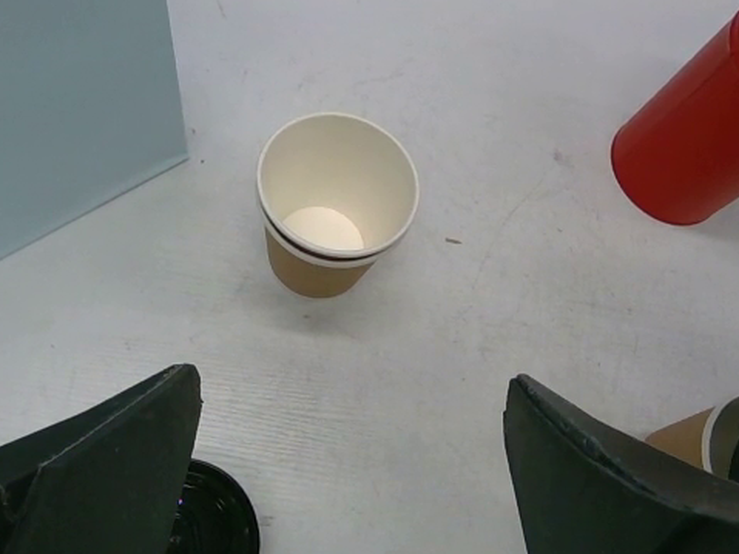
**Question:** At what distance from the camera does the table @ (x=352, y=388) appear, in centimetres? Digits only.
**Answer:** 39.1

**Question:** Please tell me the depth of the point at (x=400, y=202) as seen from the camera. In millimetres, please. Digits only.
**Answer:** 350

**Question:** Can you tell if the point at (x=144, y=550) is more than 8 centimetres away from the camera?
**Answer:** Yes

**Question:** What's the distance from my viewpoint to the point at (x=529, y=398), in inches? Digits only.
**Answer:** 4.8

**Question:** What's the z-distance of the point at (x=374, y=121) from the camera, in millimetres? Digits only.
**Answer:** 475

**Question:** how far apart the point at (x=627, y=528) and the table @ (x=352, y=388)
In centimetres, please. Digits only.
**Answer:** 32.2

